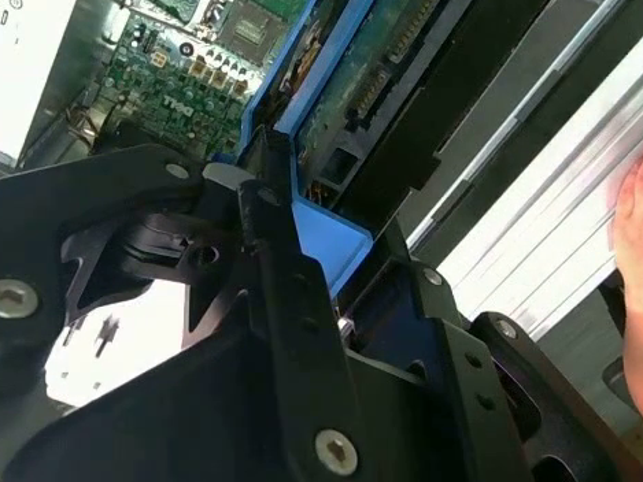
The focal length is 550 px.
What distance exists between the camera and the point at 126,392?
0.217 ft

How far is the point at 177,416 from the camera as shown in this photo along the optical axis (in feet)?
0.22

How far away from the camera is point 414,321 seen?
0.365 feet

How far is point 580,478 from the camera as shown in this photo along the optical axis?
95 mm

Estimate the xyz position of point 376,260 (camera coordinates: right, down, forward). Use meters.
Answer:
(0.013, 0.005, 0.137)

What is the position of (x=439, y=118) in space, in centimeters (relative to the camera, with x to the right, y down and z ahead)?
(2.6, -2.8, 12.3)

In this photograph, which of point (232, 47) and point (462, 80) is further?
point (232, 47)

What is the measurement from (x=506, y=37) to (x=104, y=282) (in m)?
0.10

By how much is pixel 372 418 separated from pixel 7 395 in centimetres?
4.9

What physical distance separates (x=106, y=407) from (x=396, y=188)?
0.09 meters

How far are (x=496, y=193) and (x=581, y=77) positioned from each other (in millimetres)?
77

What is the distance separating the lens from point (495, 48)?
0.379 ft

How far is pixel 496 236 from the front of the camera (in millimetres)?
564

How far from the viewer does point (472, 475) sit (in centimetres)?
7.3

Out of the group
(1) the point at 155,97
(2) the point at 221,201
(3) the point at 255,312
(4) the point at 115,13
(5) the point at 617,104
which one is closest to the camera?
(3) the point at 255,312

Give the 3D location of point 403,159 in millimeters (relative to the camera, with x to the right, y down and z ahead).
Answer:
(19, -19, 128)

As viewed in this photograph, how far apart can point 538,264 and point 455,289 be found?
0.289 feet

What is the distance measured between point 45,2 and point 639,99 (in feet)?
1.57

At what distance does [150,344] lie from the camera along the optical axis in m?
0.62

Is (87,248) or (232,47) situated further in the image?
(232,47)

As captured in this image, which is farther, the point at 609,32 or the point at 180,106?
the point at 180,106

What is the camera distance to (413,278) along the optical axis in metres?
0.12

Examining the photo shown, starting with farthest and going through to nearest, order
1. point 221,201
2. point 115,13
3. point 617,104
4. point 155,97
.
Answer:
point 617,104, point 155,97, point 115,13, point 221,201
